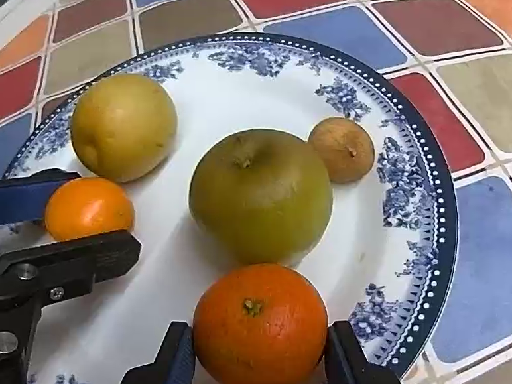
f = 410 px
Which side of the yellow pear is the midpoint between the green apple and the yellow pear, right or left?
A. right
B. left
A
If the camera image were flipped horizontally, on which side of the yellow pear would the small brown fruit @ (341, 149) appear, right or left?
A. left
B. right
A
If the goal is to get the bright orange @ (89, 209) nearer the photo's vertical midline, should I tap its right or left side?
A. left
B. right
A
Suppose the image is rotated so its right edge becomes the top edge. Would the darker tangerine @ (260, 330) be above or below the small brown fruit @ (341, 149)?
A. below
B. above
A
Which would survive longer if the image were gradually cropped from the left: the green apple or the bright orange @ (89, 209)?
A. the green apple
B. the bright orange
A
